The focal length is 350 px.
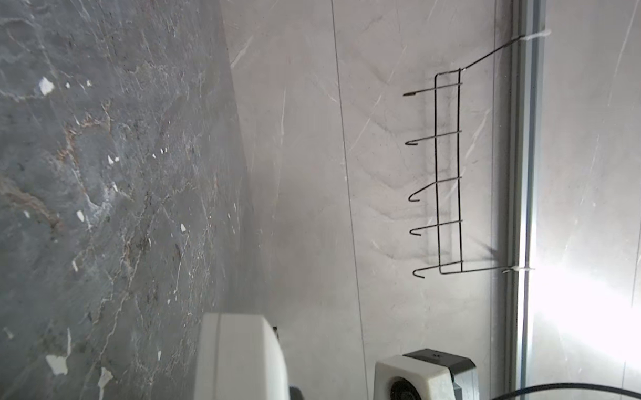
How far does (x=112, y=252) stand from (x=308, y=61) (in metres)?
0.566

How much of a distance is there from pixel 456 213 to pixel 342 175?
0.224 metres

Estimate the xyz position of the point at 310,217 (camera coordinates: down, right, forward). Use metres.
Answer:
(0.032, -0.026, 0.694)

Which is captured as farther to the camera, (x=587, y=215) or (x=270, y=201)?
(x=587, y=215)

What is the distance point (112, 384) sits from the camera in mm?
108

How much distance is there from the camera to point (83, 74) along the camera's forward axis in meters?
0.116

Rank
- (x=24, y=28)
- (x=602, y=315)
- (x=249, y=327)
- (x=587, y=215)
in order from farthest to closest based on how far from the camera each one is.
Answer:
(x=602, y=315) → (x=587, y=215) → (x=24, y=28) → (x=249, y=327)

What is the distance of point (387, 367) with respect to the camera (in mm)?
191

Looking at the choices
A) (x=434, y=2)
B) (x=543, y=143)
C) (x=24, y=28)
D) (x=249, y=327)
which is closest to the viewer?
(x=249, y=327)

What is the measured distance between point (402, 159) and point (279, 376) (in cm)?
64.8

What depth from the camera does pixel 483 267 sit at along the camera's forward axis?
2.478ft

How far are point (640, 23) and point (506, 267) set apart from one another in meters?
0.418

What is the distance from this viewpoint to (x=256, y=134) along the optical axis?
0.641m

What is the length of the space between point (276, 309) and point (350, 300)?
154 millimetres

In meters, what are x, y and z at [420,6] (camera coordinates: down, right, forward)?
(-0.295, 0.153, 0.630)

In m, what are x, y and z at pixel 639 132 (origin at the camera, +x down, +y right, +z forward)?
(-0.105, 0.530, 0.729)

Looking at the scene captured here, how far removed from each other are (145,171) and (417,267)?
654mm

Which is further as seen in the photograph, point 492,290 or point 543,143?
point 492,290

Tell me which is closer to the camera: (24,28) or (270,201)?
(24,28)

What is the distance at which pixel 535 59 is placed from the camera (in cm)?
64.2

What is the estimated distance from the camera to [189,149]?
249 millimetres

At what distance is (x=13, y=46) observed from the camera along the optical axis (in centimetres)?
8.2

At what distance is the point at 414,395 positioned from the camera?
18.3 centimetres
